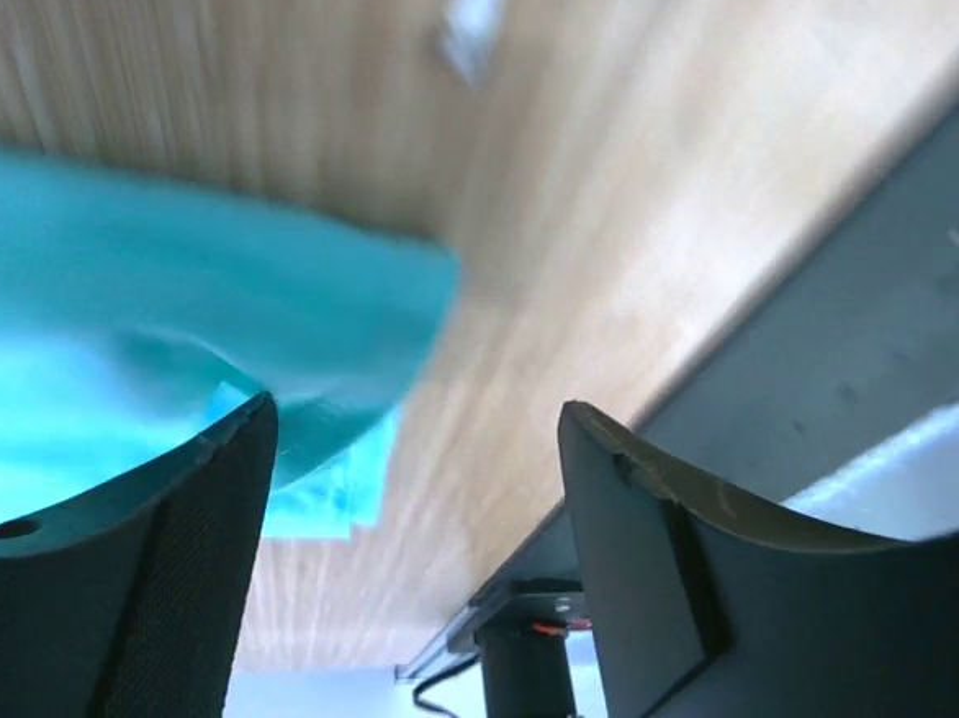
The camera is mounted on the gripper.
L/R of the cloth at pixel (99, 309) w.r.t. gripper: Left.
